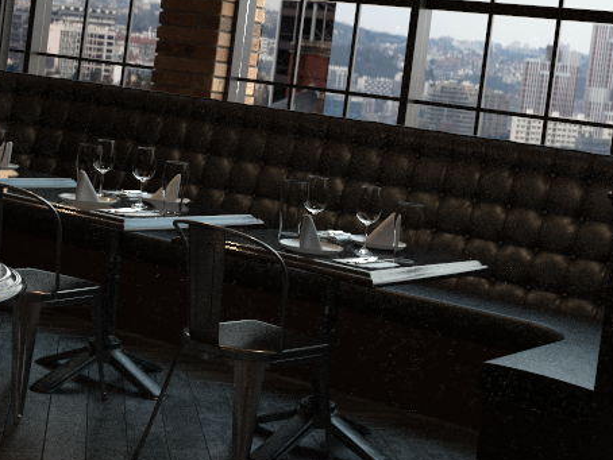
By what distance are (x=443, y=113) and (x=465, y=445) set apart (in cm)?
214

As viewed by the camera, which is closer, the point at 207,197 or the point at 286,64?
the point at 207,197

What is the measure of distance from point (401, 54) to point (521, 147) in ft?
4.08

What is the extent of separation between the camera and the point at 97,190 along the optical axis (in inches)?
215

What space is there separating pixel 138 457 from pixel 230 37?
3.41 m

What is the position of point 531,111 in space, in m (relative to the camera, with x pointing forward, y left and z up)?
(6.07, -1.15, 0.61)

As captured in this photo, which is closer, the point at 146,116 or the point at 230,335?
the point at 230,335

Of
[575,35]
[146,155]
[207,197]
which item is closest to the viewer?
[146,155]

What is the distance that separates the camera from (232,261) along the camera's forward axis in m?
5.74

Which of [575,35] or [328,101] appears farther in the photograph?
[328,101]

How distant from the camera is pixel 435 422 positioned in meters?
5.10

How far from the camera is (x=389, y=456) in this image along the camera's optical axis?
456 centimetres

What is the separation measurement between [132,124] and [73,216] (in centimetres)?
223

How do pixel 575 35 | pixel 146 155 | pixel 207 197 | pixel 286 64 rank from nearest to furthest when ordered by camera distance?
1. pixel 146 155
2. pixel 575 35
3. pixel 207 197
4. pixel 286 64

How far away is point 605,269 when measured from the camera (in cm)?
519

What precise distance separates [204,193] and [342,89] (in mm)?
988

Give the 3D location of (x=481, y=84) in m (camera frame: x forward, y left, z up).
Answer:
(6.21, -0.92, 0.77)

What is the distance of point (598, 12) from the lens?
19.1 ft

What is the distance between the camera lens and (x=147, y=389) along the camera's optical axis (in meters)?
5.01

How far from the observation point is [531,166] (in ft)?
17.9

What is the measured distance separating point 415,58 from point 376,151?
28.9 inches

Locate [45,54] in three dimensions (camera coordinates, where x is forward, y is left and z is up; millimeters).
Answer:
(8068, 1738, 1175)

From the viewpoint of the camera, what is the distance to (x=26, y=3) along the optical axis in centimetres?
817
